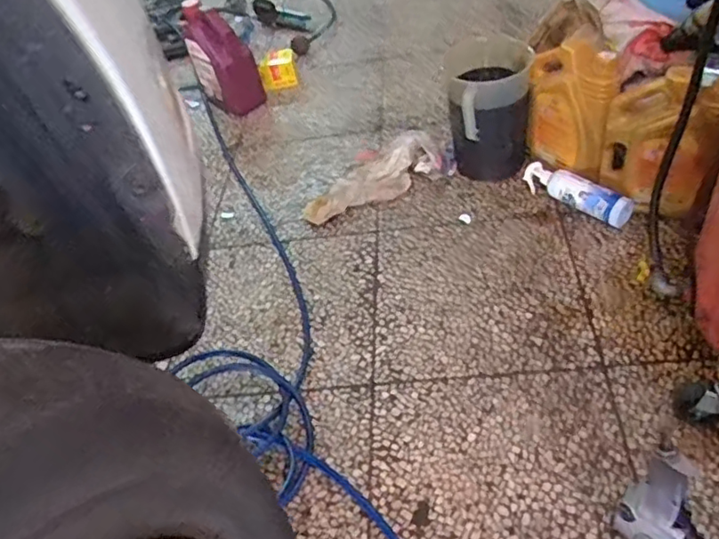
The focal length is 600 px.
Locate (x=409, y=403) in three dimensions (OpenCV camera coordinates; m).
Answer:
(0.083, 0.220, 0.977)

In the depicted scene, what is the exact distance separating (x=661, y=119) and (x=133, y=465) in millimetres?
1071

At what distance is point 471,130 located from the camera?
1.21 meters

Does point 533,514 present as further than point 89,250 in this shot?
Yes

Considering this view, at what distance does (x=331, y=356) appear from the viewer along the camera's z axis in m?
1.07

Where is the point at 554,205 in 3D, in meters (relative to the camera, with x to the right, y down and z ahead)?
(0.413, -0.135, 1.236)

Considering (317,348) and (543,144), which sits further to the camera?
(543,144)

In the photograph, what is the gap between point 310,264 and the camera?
1237mm

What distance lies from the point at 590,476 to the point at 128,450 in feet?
2.41

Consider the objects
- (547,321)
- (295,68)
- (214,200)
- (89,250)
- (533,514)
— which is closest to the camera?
(89,250)

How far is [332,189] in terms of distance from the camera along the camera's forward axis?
4.361 ft

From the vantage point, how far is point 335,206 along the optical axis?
4.292 feet

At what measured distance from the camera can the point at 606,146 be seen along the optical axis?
1145 millimetres

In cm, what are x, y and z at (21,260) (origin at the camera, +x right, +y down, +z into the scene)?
(-24.7, -0.7, 45.9)

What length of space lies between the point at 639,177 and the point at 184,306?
3.190 ft

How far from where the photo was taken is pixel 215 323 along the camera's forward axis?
1.16m

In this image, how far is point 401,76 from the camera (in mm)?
1673

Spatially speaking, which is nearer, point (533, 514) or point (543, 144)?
point (533, 514)

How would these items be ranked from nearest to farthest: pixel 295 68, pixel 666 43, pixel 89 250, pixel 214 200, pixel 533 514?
pixel 89 250 → pixel 533 514 → pixel 666 43 → pixel 214 200 → pixel 295 68

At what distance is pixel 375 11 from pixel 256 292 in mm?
1050

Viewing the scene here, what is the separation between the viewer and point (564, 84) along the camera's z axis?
1142 millimetres

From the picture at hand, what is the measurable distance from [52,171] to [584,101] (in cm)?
98.4

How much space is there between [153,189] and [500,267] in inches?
33.67
